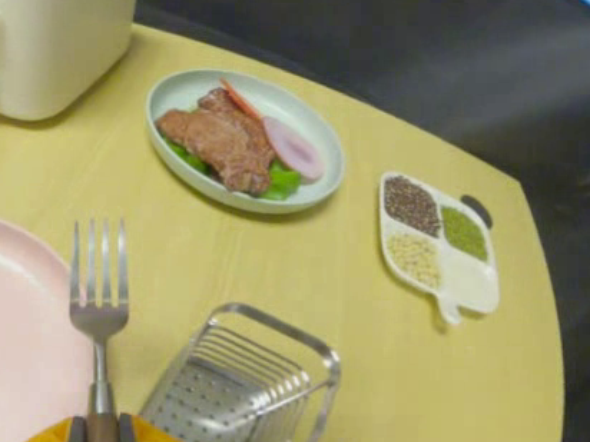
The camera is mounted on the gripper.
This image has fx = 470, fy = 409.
> The surface at [404, 95] vs the surface at [196, 316]: is the first one farther from the camera?
Yes
> Check whether the distance from the camera to the surface at [407, 53] exceeds 30 cm.
Yes
> Please determine whether the surface at [387, 210] is closer to the camera than the surface at [205, 251].
No
> Depth reading at the surface at [29, 72] (cm)? Use a full sentence.
The distance from the camera to the surface at [29, 72] comes out to 32.1 cm.
> Depth to the surface at [86, 126], please. In cm, please. Use a full sentence.
In camera coordinates, the surface at [86, 126] has a depth of 39.9 cm.
